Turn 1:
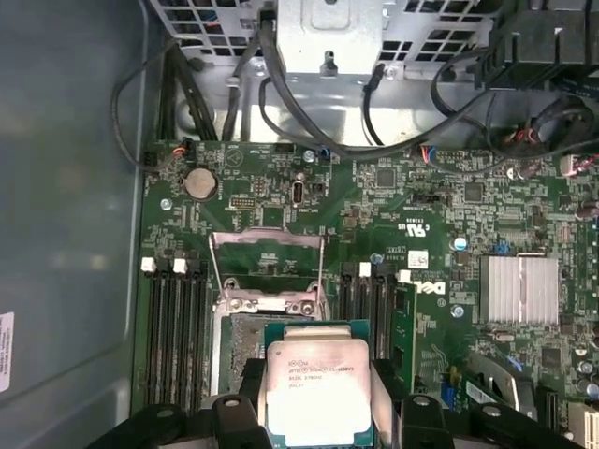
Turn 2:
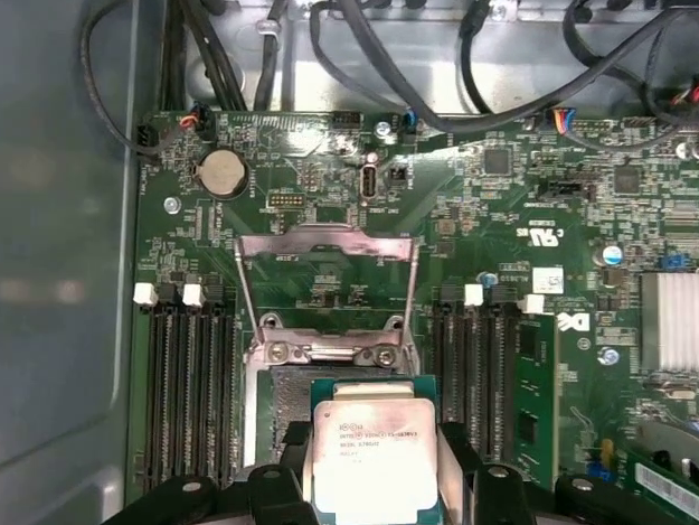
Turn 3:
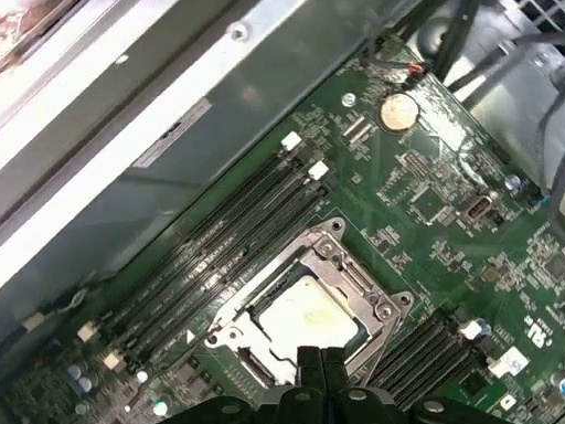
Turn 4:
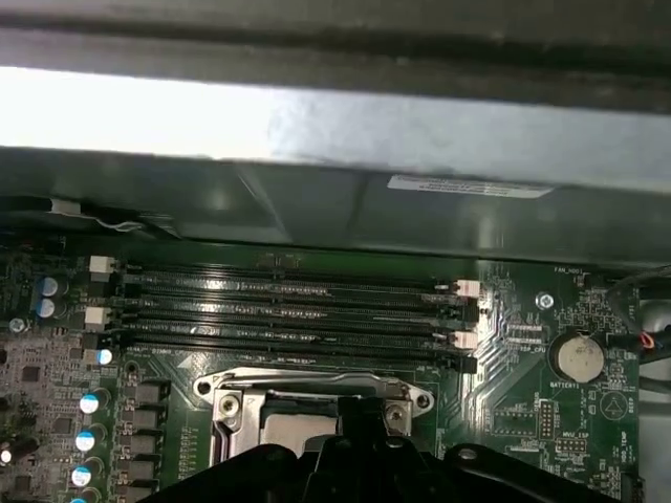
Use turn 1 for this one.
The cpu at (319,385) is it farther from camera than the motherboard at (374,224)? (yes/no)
no
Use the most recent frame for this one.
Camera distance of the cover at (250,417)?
170 mm
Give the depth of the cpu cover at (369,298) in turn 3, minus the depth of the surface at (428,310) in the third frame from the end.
44 mm
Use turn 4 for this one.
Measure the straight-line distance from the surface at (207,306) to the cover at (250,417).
50 mm
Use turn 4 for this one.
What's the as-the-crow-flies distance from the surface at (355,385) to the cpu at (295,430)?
31 mm
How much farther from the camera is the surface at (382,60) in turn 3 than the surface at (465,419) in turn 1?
130 mm
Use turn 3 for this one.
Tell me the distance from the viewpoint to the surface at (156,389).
249 mm
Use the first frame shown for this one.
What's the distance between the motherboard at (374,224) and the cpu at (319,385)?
123 mm
